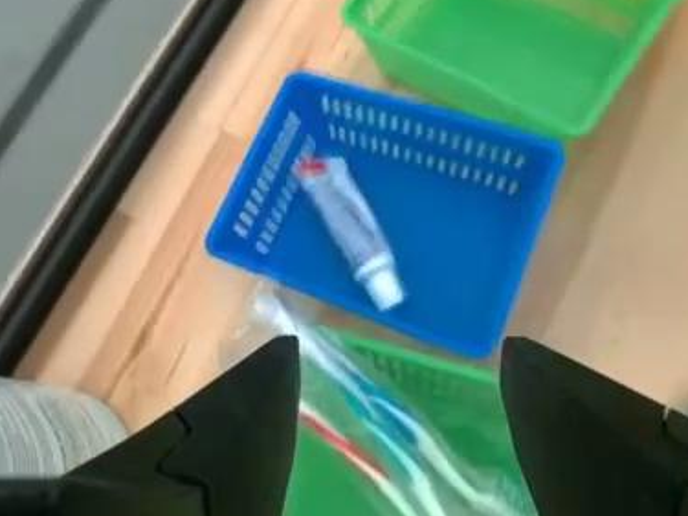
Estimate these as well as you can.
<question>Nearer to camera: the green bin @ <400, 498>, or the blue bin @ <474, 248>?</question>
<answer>the green bin</answer>
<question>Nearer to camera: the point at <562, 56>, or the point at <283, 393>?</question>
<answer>the point at <283, 393></answer>
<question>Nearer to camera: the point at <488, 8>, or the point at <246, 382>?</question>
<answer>the point at <246, 382></answer>
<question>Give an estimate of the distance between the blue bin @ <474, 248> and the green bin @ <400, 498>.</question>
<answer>14.1 cm</answer>
